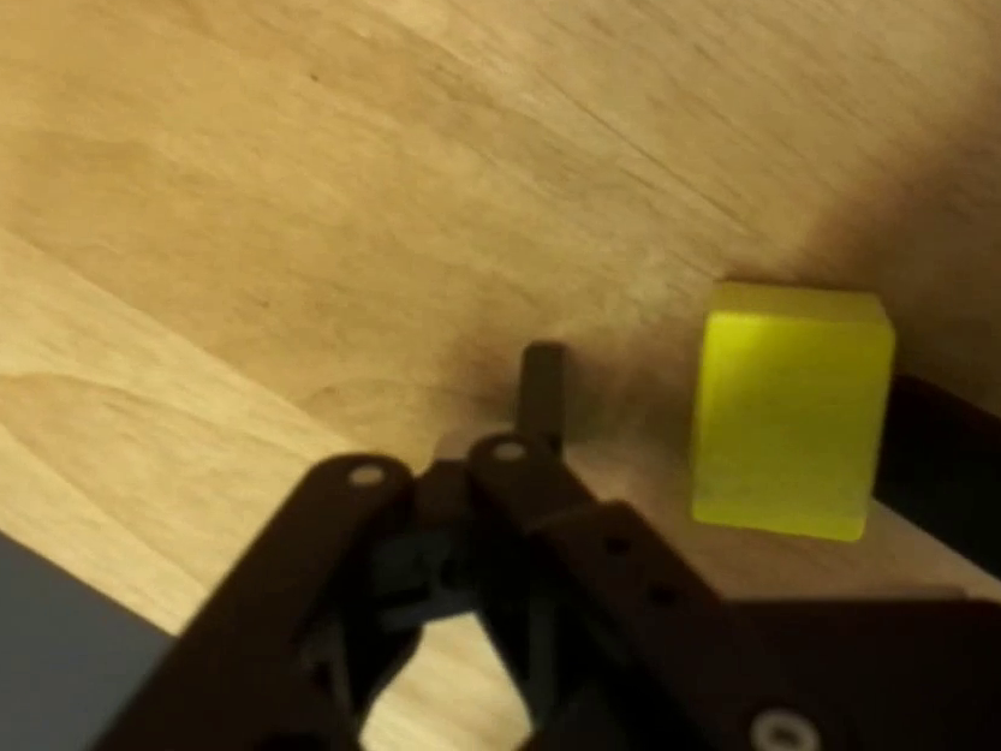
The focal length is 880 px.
To pick up the yellow block at pixel (793, 419), how wide is it across? [centimetres] A rough figure will do. Just the number.
3

What's the camera depth reading for the yellow block at pixel (793, 419)? [centimetres] A rough figure will do. Just the number.
14

